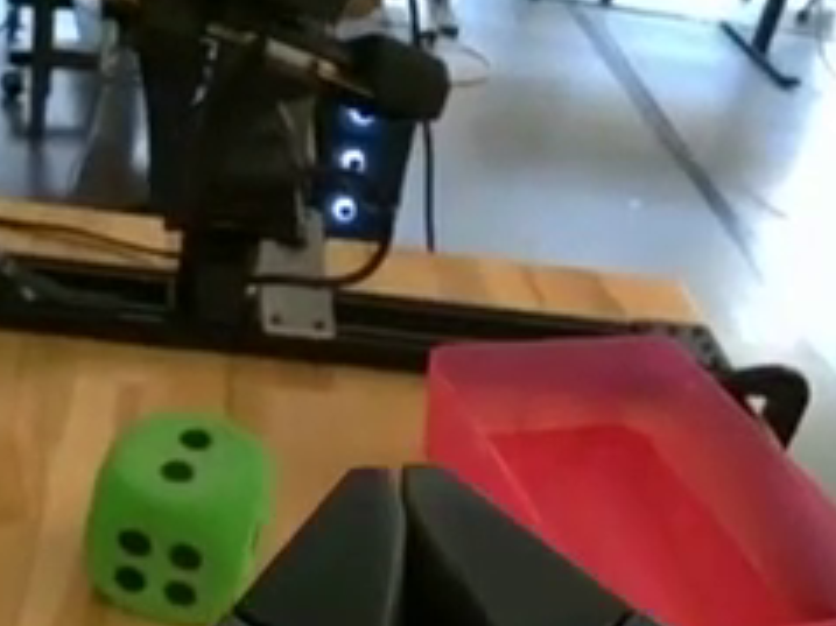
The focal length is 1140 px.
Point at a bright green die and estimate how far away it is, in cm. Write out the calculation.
Position in the image: (183, 487)
Opposite edges: (145, 612), (210, 416)
Size in pixels = sqrt((210 - 145)**2 + (612 - 416)**2) = 206 px
Real size ~ 10.3 cm
Distance from the camera = focal length * real size / size in pixels = 1140 * 10.3 / 206 = 57.0 cm
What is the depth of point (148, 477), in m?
0.55
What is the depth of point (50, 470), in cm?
66.4
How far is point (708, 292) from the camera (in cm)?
284.8
